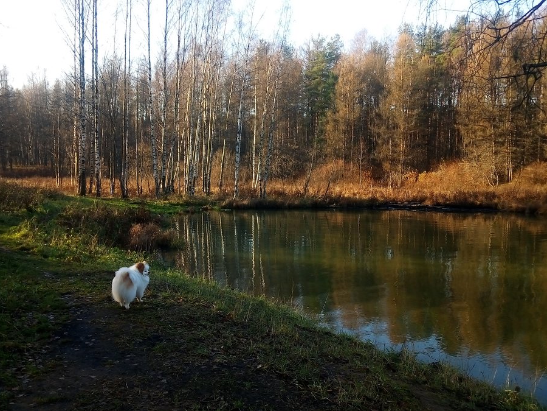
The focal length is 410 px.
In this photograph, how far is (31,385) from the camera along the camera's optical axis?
136 inches

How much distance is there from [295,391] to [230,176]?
1387 inches

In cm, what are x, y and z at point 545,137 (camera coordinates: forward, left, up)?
(3420, -2182, 543)

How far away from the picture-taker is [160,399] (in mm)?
3511

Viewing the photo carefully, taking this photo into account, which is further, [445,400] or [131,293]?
[131,293]

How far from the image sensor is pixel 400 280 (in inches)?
450

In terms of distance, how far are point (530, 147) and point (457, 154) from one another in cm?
863

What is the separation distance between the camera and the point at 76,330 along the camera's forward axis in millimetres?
4726

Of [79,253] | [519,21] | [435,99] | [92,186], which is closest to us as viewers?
[519,21]

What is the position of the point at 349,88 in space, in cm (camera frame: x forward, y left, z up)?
(4160, -752, 1166)

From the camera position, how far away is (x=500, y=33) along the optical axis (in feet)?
13.2

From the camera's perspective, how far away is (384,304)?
9331 millimetres

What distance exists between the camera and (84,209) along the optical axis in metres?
13.2

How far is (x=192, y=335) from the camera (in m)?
4.95

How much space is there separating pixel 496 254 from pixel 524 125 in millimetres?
10065

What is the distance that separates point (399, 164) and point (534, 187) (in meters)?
12.6

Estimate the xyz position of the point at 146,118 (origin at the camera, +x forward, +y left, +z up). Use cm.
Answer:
(3862, 1209, 824)

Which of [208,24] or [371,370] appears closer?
[371,370]

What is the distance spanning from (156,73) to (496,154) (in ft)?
93.1

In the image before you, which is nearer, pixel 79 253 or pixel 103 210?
pixel 79 253

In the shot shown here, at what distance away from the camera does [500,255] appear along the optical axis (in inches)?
598

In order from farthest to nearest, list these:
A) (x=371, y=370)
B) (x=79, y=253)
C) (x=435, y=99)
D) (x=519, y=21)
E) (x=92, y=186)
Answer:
(x=435, y=99) → (x=92, y=186) → (x=79, y=253) → (x=371, y=370) → (x=519, y=21)

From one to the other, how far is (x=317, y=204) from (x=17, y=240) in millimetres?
25067
